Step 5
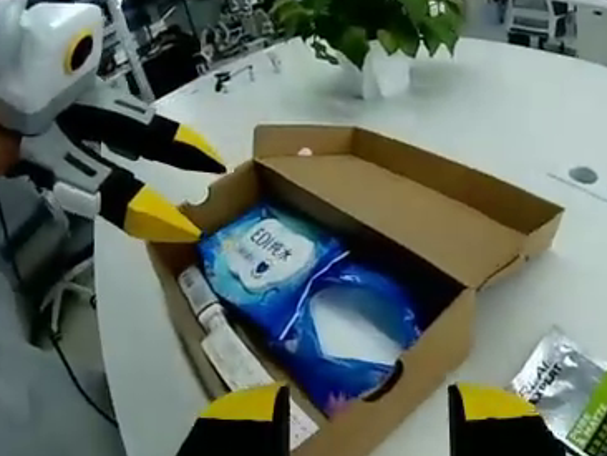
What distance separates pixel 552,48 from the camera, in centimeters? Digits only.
222.3
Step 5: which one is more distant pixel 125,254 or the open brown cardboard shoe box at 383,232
pixel 125,254
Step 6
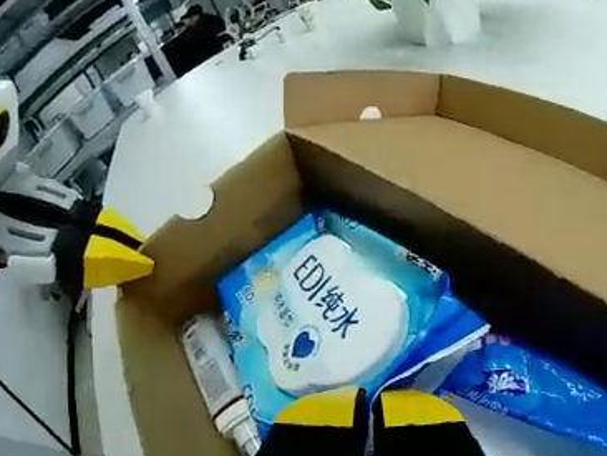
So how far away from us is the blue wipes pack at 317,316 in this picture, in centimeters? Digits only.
15.4
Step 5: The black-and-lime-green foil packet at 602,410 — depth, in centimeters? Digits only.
15.3
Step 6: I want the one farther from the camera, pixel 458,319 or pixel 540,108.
pixel 540,108
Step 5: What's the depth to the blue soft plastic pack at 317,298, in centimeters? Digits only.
26.7
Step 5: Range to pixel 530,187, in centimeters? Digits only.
34.8
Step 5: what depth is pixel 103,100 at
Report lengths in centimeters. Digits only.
20.9
